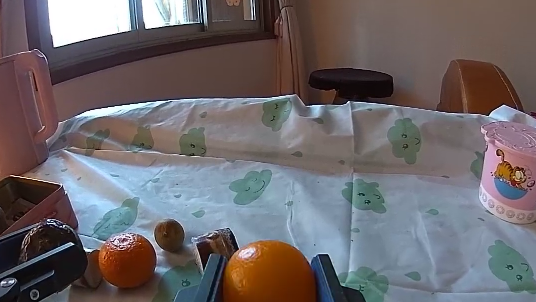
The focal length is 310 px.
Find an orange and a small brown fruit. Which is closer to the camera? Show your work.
Orange: pixel (269, 284), depth ~ 9.9 cm
Small brown fruit: pixel (169, 234), depth ~ 24.4 cm
Comparison: 9.9 < 24.4
Answer: orange
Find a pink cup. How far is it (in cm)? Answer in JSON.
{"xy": [522, 157], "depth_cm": 21.5}
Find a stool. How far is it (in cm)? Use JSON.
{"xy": [361, 85], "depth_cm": 186.2}
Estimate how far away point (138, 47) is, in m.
1.354
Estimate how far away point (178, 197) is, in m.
0.333
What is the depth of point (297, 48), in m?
2.256
